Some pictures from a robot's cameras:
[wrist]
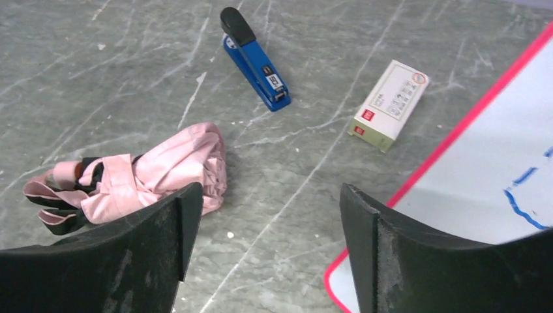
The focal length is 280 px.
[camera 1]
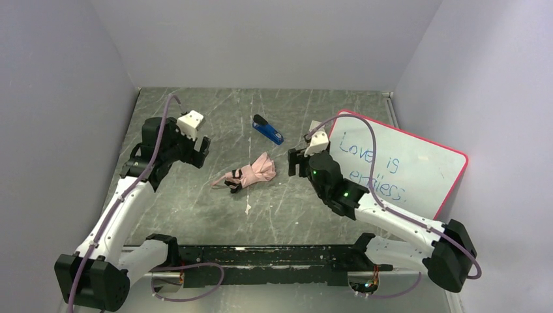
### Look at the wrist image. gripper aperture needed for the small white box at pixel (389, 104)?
2.2 inches

